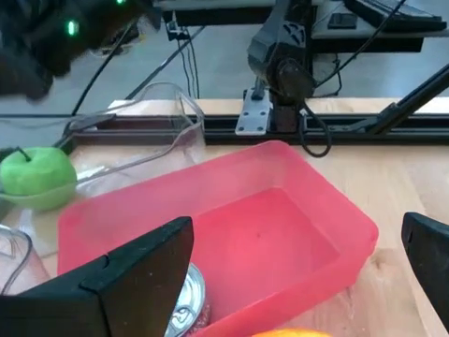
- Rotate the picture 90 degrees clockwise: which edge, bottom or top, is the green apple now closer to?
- Top
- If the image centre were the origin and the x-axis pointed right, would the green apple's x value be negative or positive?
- Negative
